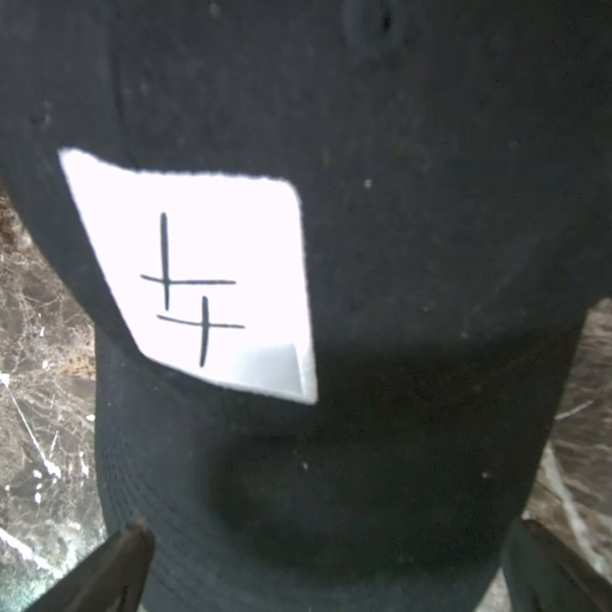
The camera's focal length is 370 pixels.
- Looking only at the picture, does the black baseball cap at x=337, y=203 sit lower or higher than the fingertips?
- higher
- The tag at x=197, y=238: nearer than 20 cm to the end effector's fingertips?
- yep
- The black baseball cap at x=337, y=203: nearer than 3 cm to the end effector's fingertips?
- nope
